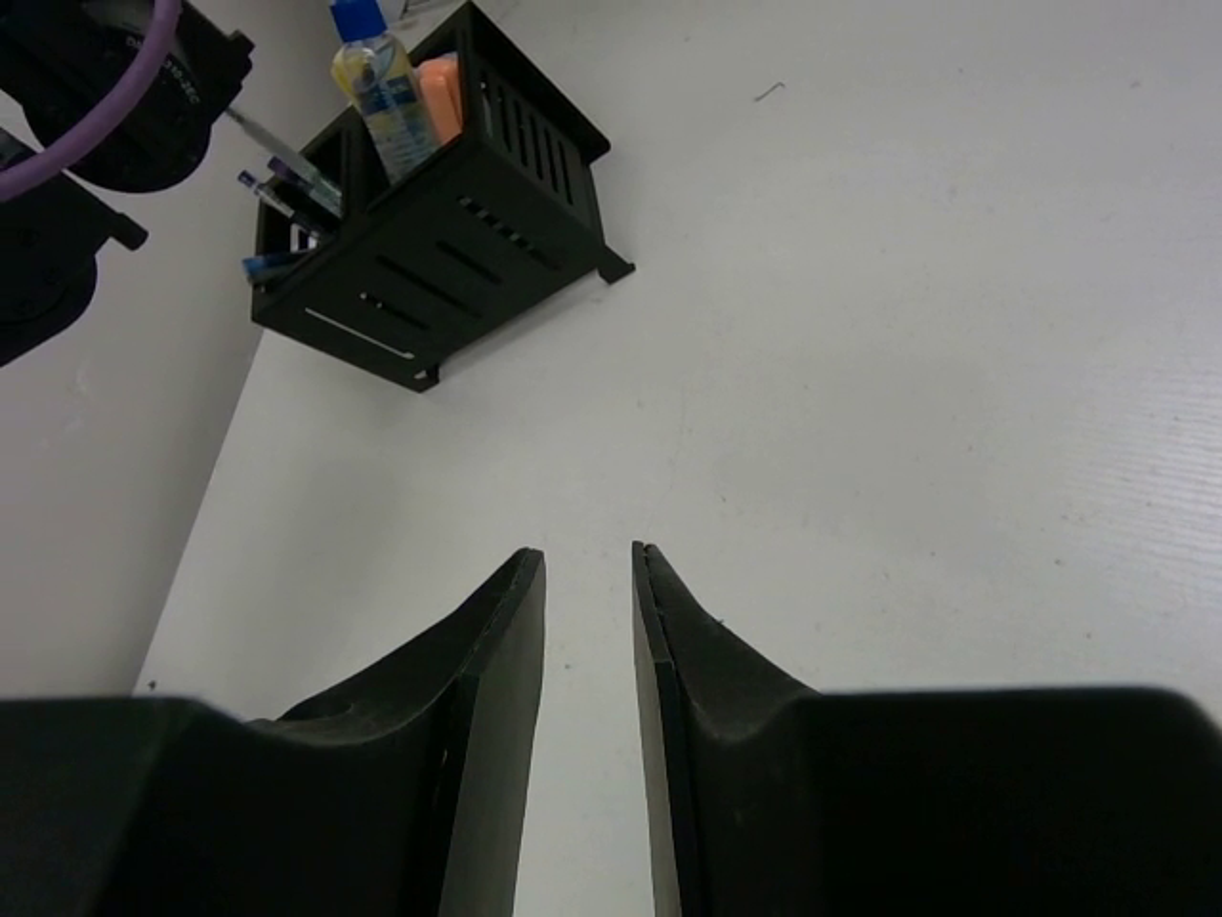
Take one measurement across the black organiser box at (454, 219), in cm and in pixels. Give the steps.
Physical size ≈ 21.5 cm
Endpoints: (313, 347), (577, 109)
Size in pixels = √((577 - 313)² + (347 - 109)²) = 355 px
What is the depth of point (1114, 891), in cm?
2.8
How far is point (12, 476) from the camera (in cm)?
61.3
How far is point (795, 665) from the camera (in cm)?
33.1
